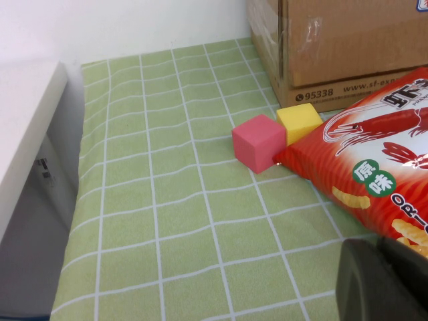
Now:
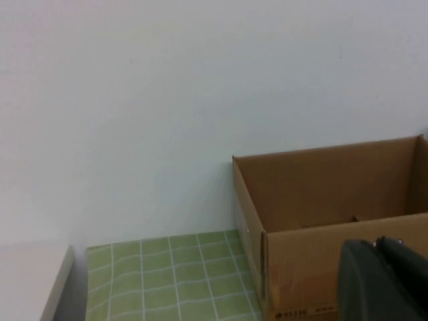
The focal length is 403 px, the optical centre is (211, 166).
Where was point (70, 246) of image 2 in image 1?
[61, 63]
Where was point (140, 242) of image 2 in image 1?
[140, 56]
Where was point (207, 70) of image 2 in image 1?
out of view
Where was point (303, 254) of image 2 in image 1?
[334, 1]
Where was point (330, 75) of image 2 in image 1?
out of view
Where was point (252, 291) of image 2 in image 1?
[268, 88]
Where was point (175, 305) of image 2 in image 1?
[181, 105]
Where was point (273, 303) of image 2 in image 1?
[293, 78]
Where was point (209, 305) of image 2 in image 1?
[219, 103]
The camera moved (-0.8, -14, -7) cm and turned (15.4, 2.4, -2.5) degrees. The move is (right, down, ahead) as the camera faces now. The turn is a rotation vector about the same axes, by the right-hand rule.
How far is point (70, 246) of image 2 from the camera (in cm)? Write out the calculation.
In image 1: (61, 63)
Lens distortion: small
Corrected for the turn = (61, 63) rotated by (-15.4, -2.4, 2.5) degrees = (49, 166)
Disparity in y = 166 − 246 = -80 px
Pixels from centre = 166 − 166 = 0 px
Depth = (focal length × move down − pixels from centre × move ahead) ÷ disparity = (403 × (-14) − 0 × (-7)) ÷ (-80) = (-5642 − 0) ÷ (-80) = -5642 ÷ (-80) = 70.5 cm
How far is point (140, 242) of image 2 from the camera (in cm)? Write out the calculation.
In image 1: (140, 56)
Lens distortion: small
Corrected for the turn = (140, 56) rotated by (-15.4, -2.4, 2.5) degrees = (128, 163)
Disparity in y = 163 − 242 = -79 px
Pixels from centre = 163 − 166 = -3 px
Depth = (focal length × move down − pixels from centre × move ahead) ÷ disparity = (403 × (-14) − (-3) × (-7)) ÷ (-79) = (-5642 − 21) ÷ (-79) = -5663 ÷ (-79) = 71.7 cm
